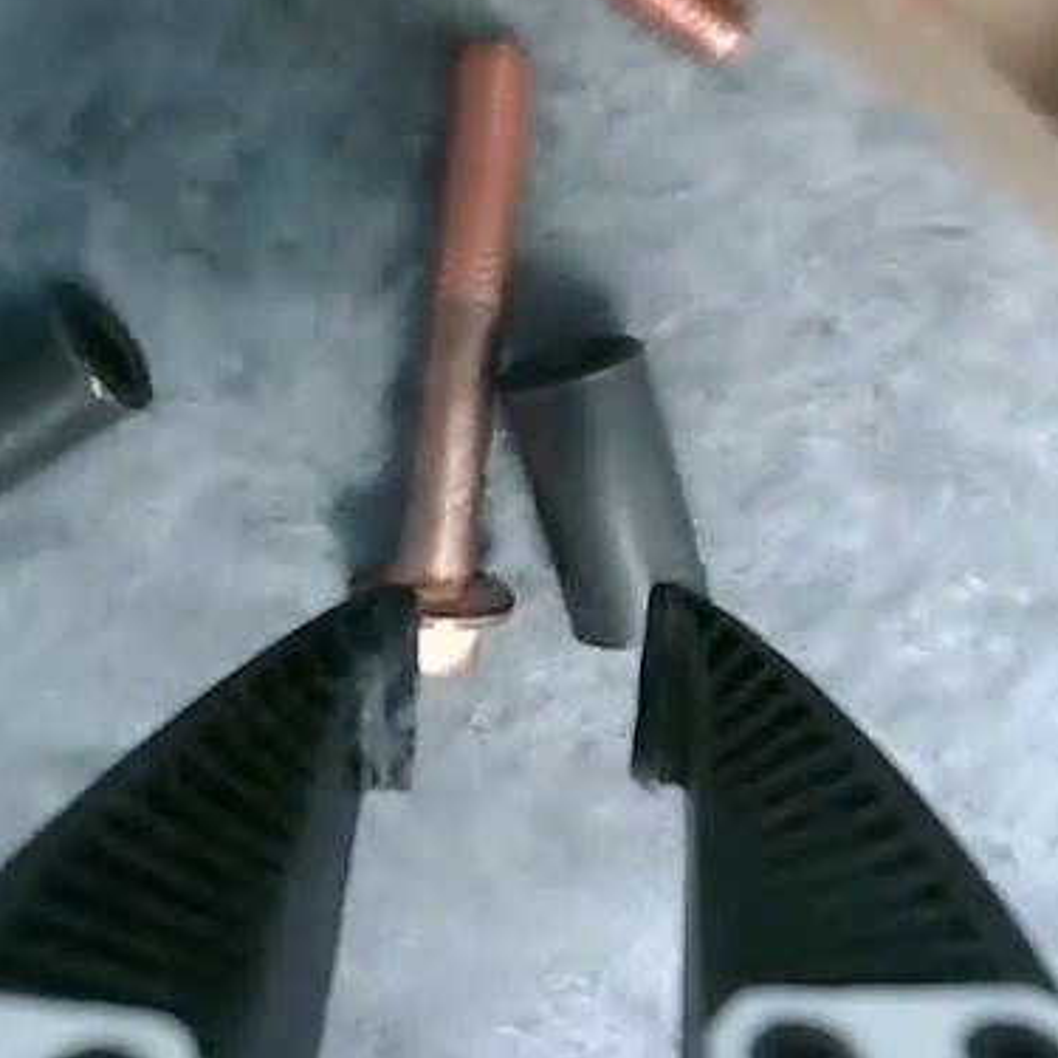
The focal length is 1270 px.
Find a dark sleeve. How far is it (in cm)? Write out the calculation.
Position in the image: (602, 483)
Endpoints: (540, 513), (674, 469)
Span in pixels = sqrt((674 - 540)^2 + (513 - 469)^2) = 141 px
True span: about 1.7 cm
Depth = focal length * true span / span in pixels = 1270 * 1.7 / 141 = 15.3 cm
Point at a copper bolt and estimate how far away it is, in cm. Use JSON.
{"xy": [466, 331], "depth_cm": 15.1}
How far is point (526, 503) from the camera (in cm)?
16.3
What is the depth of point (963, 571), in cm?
16.5
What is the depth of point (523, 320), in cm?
15.7
